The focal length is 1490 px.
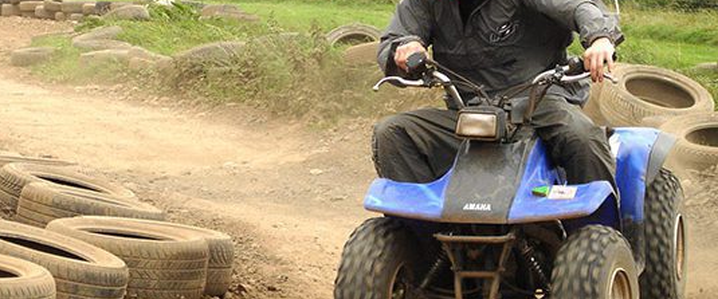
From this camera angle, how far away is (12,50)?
911 inches

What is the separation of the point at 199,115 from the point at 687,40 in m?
10.4

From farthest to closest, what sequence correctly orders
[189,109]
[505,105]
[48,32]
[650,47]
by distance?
1. [48,32]
2. [650,47]
3. [189,109]
4. [505,105]

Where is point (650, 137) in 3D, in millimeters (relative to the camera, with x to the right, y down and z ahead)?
(1489, -62, 7712)

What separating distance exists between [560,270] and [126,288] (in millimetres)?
2399

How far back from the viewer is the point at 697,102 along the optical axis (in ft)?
43.9

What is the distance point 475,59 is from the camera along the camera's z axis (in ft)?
23.8

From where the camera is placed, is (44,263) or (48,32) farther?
(48,32)

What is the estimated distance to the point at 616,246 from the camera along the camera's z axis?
652 centimetres

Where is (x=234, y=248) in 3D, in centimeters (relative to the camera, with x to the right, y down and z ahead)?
(-77, 61, 921)

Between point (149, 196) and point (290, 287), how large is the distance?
2823mm

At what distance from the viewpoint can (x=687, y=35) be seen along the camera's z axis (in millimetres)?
24698

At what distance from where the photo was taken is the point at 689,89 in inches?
539

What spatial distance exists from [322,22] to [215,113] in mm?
8404

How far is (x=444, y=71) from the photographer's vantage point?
7.06 m

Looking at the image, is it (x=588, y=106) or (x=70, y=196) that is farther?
(x=588, y=106)

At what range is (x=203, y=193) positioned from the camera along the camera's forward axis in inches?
505

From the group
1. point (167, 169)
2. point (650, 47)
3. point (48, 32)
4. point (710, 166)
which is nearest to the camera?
point (710, 166)

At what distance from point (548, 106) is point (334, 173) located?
23.6 feet

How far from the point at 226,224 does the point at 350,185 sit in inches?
111

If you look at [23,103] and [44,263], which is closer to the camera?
[44,263]

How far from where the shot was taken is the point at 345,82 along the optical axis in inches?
630

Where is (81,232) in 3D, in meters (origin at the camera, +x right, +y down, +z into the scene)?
(-1.47, 0.44, 7.84)
